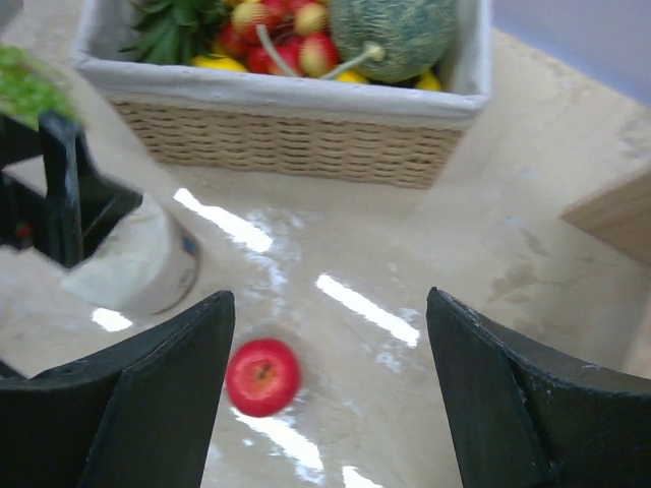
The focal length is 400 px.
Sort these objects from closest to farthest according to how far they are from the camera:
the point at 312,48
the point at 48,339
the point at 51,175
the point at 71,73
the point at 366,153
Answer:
the point at 51,175, the point at 312,48, the point at 366,153, the point at 48,339, the point at 71,73

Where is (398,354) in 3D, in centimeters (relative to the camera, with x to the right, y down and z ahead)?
(7.3, 11.8, 45.2)

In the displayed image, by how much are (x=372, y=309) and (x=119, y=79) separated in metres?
0.336

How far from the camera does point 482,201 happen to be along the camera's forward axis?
0.491m

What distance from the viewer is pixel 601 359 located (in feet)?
1.481

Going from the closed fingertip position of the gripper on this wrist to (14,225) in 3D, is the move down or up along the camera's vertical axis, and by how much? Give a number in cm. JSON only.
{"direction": "up", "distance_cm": 3.2}

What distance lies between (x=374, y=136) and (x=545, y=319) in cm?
29.0

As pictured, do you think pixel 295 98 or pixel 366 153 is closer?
pixel 295 98

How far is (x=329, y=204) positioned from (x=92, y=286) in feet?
0.870

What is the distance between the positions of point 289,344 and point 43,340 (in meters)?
0.284

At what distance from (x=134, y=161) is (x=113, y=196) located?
276 millimetres

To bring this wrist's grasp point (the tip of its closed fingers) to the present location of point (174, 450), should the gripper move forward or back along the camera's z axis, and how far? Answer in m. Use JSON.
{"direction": "back", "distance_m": 0.056}

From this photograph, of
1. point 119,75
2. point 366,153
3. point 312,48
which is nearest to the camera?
point 119,75

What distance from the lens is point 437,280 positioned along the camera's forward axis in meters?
0.471

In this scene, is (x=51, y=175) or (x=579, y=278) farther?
(x=579, y=278)

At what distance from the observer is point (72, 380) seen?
0.218 feet

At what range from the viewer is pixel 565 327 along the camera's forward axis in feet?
1.505

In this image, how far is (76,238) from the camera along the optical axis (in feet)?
0.770

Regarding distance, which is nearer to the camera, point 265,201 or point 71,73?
point 265,201

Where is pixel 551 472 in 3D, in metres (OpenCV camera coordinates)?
(0.038, 0.039, 0.069)

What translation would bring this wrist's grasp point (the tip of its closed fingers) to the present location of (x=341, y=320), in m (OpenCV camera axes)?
(0.010, 0.063, 0.311)

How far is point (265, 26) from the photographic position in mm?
368

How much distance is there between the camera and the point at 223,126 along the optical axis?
1.332 feet

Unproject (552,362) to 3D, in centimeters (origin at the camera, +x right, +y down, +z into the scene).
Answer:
(4.5, 2.3, 8.1)

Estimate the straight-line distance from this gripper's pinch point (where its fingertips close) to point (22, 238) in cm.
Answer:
19.8

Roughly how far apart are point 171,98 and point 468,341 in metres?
0.344

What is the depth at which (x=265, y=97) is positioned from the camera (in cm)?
33.4
